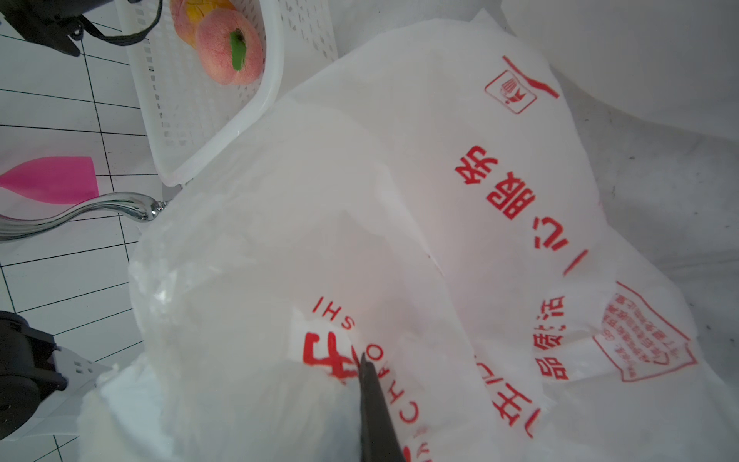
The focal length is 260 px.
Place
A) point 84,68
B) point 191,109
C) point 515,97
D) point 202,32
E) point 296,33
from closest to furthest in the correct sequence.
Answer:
point 515,97, point 296,33, point 202,32, point 191,109, point 84,68

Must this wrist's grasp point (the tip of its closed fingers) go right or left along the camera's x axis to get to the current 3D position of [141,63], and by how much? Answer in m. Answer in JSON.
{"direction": "left", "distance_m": 0.260}

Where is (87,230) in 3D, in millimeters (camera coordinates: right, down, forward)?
(-575, -1, 545)

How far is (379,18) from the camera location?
22.1 centimetres

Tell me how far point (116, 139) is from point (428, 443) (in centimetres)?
76.5

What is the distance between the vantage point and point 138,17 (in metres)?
0.308

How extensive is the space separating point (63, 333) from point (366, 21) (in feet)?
2.555

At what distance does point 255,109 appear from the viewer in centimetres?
17.7

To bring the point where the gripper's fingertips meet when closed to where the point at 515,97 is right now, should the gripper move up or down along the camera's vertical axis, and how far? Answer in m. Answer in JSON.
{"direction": "up", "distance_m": 0.111}

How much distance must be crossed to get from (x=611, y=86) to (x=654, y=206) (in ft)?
0.212

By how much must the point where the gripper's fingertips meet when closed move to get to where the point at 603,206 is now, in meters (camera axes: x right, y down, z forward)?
(0.142, -0.064, 0.056)

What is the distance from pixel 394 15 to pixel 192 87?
0.906 ft

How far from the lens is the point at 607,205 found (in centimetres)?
15.0

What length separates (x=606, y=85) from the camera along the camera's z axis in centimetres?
14.3

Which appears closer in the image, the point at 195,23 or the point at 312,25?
the point at 312,25

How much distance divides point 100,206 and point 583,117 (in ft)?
2.220

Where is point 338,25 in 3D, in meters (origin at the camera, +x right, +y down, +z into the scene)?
(-0.020, -0.182, 0.246)

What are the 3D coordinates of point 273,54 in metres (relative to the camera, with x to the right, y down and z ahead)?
(-0.052, -0.100, 0.156)

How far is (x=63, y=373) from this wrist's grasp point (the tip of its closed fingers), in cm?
35.6

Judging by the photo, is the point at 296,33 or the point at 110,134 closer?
the point at 296,33

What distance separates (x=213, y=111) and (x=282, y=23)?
0.816ft

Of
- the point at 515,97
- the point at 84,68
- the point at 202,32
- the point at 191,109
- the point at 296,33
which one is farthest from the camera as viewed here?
the point at 84,68

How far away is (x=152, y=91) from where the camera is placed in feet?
1.023

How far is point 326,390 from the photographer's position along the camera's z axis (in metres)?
0.080

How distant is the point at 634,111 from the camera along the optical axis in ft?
0.452

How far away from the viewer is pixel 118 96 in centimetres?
55.3

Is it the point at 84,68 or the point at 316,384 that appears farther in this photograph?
the point at 84,68
